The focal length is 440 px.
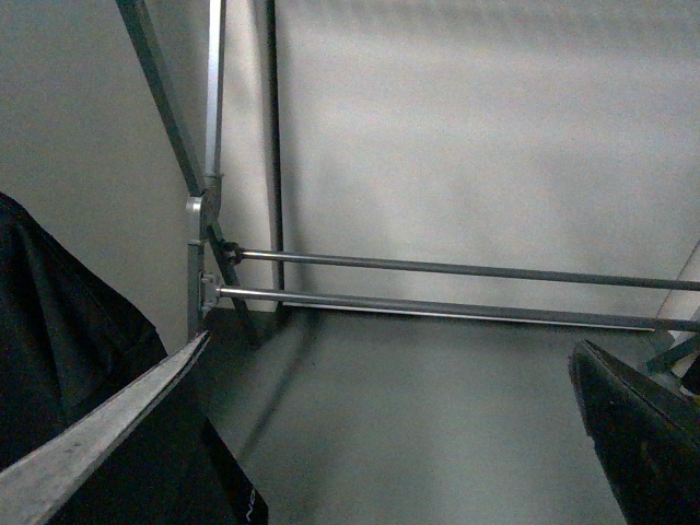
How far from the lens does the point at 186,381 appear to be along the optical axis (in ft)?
0.27

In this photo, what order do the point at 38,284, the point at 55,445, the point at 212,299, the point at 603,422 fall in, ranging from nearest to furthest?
the point at 55,445
the point at 603,422
the point at 38,284
the point at 212,299

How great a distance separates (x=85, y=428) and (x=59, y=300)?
273 millimetres

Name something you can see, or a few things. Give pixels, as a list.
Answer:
- black T-shirt [60,350]
- grey floor [416,439]

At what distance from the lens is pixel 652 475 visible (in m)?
0.08

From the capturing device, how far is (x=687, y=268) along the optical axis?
1.48 metres

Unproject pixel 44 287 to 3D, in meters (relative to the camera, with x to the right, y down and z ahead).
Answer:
(-0.203, 0.012, 0.288)

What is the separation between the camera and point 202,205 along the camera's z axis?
92.3 centimetres

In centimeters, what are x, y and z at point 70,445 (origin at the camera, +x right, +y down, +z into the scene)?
(-4.2, 2.7, 6.5)

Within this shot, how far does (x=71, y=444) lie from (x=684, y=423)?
9.8 centimetres

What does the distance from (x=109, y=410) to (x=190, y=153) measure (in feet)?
2.75

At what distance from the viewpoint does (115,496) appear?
0.07m

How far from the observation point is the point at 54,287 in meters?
0.29

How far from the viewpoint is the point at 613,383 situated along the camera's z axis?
0.278 feet

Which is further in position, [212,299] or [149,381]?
[212,299]

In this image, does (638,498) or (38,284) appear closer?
(638,498)

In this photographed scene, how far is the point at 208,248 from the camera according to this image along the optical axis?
3.564 ft
